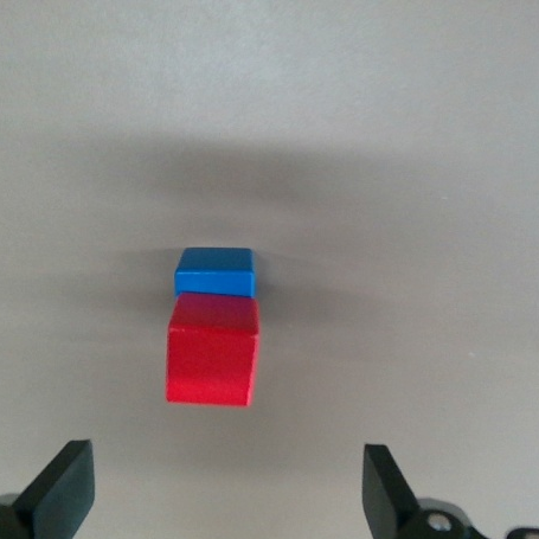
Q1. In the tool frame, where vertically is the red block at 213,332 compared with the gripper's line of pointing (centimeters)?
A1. Go 2.5 centimetres up.

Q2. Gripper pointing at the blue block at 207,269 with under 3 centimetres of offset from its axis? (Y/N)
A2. N

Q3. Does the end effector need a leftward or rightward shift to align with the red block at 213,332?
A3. I'm going with left.

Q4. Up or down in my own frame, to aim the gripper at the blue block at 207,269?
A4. Move up.

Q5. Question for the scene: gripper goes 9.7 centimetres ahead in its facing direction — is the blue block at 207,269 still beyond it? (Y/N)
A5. Y

